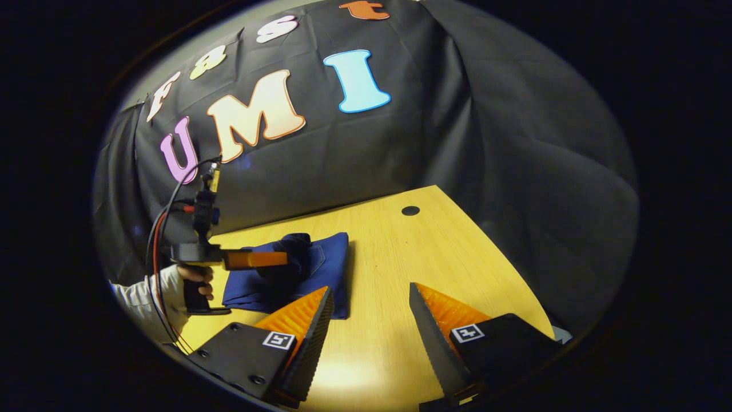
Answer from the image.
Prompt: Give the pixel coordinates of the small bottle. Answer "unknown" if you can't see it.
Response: unknown

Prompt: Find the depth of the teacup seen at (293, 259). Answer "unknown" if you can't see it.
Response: unknown

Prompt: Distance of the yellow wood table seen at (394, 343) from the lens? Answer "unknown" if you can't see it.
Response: around 20.9 cm

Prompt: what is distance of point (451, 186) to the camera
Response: around 67.7 cm

